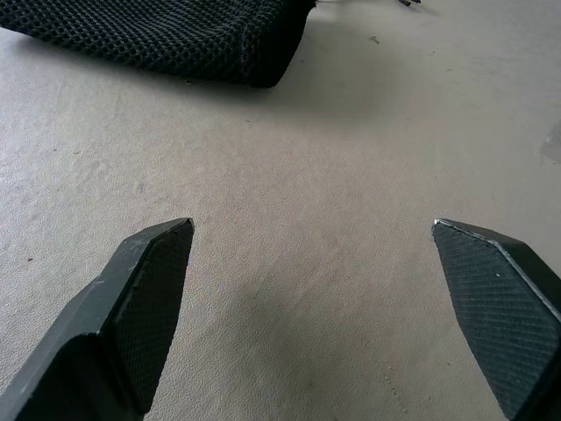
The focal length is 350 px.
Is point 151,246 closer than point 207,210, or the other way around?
point 151,246

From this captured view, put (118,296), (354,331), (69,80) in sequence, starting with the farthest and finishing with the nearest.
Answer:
(69,80) → (354,331) → (118,296)

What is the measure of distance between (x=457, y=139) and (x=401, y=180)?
4.7 centimetres

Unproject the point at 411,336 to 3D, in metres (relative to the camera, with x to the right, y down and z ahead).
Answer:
(0.043, 0.041, 0.114)

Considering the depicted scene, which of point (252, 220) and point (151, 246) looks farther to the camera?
point (252, 220)

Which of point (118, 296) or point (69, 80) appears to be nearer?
point (118, 296)

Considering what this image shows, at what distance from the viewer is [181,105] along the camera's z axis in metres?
0.167

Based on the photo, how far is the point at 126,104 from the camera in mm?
163

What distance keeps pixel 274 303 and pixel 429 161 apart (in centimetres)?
10.4

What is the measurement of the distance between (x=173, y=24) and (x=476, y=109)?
6.77 inches

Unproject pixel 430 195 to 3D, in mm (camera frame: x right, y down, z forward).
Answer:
(67, -8, 153)

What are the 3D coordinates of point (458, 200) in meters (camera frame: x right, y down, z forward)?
(0.079, -0.005, 0.153)

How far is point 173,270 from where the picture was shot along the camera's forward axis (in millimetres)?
84

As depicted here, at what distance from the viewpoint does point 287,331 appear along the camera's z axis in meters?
0.111

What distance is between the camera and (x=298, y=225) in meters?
0.135

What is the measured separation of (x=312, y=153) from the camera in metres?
0.159

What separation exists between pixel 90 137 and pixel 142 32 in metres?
0.063

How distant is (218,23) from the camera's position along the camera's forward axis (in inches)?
7.02

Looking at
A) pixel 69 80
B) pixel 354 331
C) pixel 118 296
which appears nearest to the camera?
pixel 118 296

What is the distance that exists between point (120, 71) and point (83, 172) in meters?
0.069

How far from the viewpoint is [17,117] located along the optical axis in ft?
0.494

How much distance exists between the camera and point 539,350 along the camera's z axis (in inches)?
2.39

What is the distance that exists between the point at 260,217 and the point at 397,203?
0.195 ft
